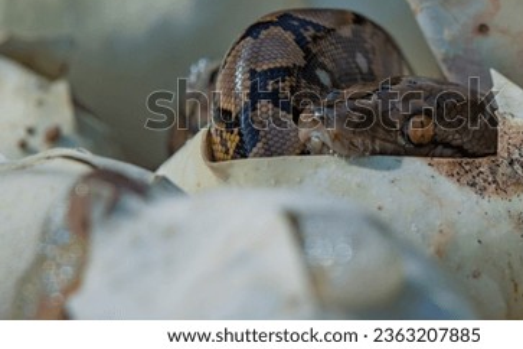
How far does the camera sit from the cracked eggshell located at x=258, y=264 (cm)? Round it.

30 centimetres

